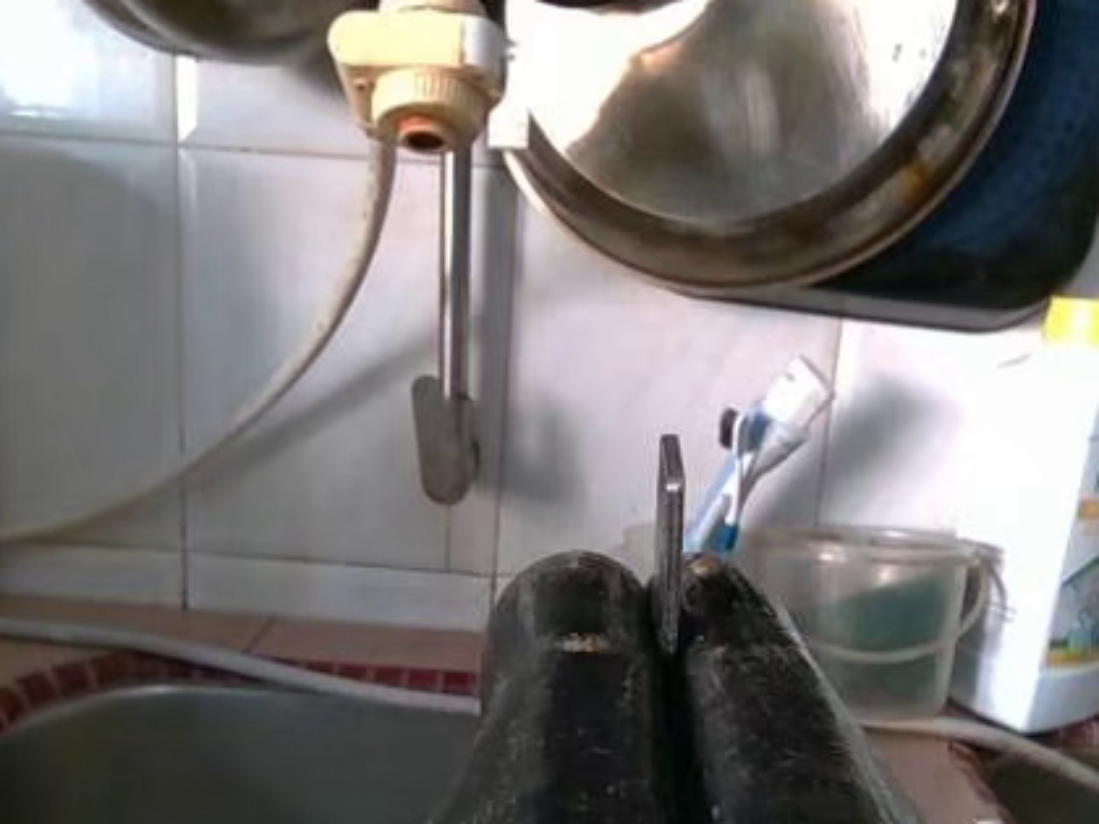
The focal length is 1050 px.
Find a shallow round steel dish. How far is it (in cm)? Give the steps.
Location: (747, 124)
Edge pixels: (518, 101), (1004, 92)
Size in pixels = √((1004 - 518)² + (101 - 92)²) = 486 px
True size ≈ 23.2 cm
Depth = focal length · true size / size in pixels = 1050 · 23.2 / 486 = 50.1 cm
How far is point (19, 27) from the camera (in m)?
0.56
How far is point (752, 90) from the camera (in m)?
0.49
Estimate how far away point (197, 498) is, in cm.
61.7
